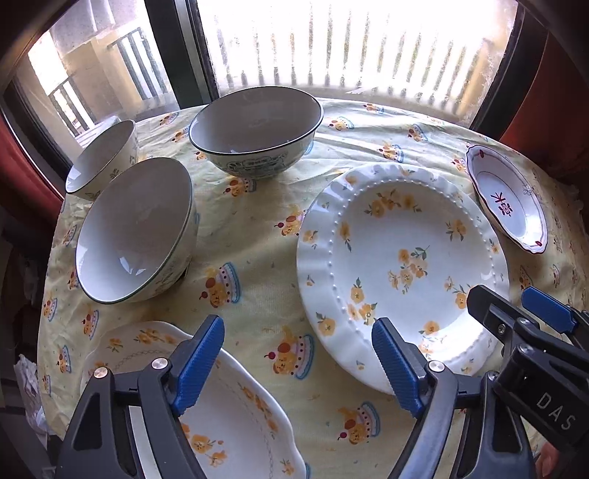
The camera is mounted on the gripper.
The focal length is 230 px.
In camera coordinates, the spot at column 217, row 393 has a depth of 15.1 cm.
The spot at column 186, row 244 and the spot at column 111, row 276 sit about 8.8 cm from each other.
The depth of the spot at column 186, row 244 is 13.8 cm.
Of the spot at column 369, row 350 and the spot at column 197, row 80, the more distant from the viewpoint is the spot at column 197, row 80.
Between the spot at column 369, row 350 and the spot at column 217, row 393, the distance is 12.2 cm.
